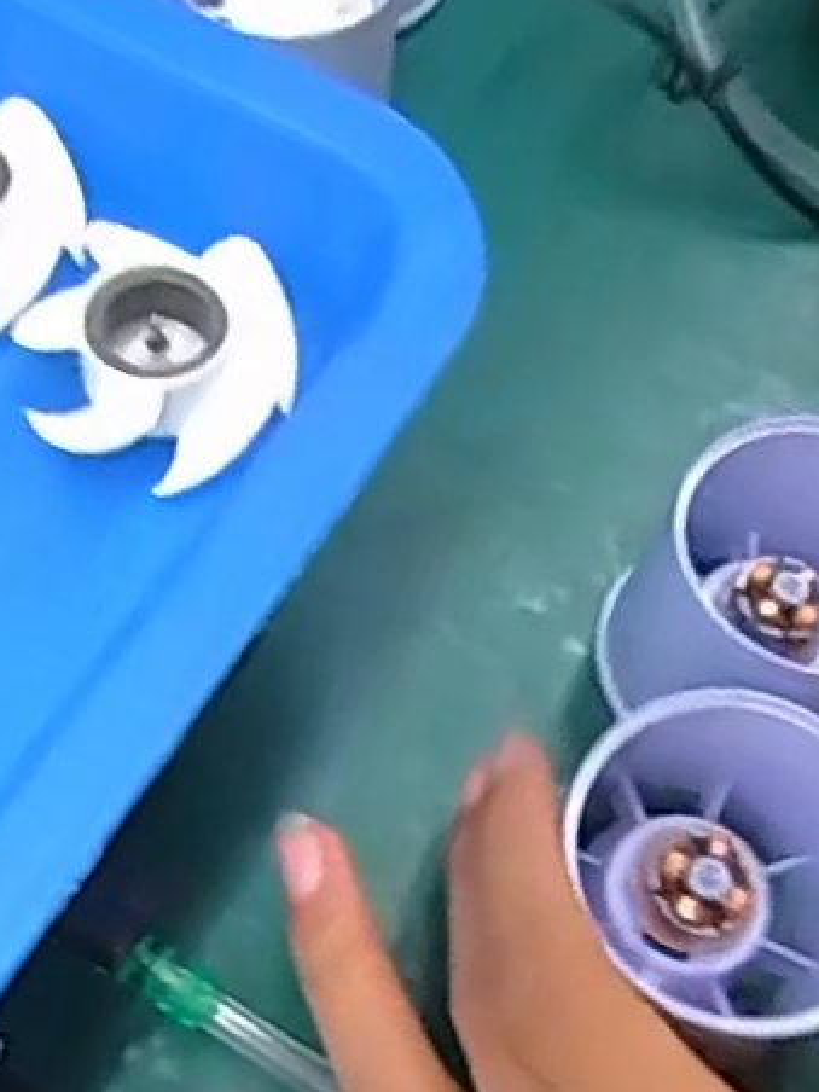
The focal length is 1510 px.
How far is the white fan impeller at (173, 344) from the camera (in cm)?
24.5
